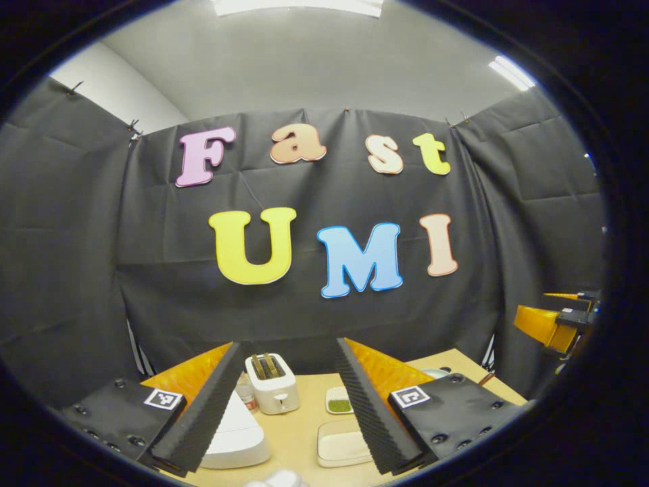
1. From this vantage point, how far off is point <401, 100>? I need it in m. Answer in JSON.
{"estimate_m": 1.805}
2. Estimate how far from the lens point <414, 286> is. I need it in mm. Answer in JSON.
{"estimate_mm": 880}
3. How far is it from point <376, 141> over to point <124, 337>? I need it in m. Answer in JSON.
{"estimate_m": 1.631}
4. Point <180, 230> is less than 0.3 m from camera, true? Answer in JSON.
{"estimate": false}
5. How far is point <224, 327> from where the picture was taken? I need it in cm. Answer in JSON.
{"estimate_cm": 77.8}
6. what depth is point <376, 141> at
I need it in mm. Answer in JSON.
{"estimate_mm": 940}
